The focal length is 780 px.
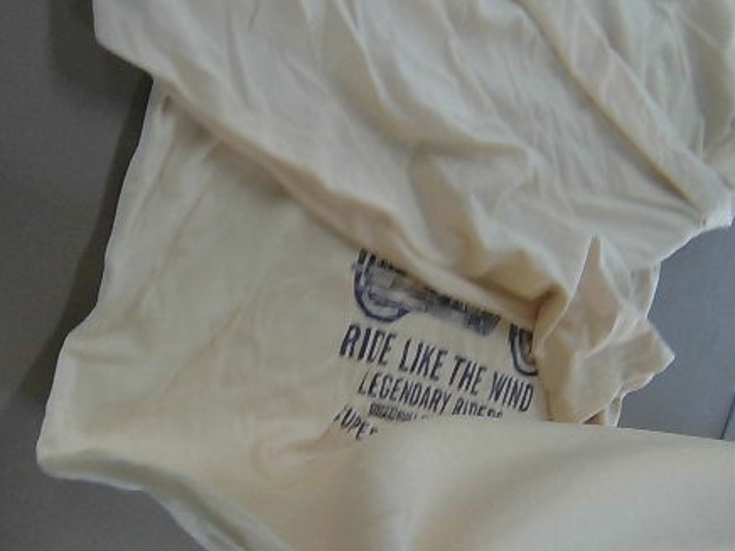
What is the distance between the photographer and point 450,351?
414mm

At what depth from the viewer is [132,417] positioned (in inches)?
12.04

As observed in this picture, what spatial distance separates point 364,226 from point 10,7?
0.168 m

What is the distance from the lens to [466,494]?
212 mm

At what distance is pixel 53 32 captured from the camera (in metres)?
0.267

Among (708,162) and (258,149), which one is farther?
(708,162)

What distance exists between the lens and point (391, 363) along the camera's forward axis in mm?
385

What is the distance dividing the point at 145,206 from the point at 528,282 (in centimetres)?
21.6

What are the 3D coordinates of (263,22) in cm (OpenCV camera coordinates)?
(-3.8, -9.4, 29.2)

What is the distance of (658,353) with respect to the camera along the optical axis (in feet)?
1.645

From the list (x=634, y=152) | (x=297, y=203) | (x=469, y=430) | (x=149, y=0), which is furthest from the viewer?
(x=634, y=152)

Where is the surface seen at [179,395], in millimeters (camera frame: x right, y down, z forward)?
(-78, 49, 318)

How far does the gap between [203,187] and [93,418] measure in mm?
99

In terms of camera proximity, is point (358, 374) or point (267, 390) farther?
point (358, 374)

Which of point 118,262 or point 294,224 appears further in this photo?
point 294,224

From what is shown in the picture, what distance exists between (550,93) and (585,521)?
261mm

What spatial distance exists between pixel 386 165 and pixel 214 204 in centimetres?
8.6

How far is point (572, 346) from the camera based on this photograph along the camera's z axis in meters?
0.459

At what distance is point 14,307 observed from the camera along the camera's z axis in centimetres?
27.5

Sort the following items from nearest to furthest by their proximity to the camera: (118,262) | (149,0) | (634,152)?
(149,0) → (118,262) → (634,152)

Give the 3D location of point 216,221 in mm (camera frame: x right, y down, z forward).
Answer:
(-61, -22, 314)

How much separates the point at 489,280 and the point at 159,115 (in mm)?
201

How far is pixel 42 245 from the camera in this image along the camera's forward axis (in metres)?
0.277
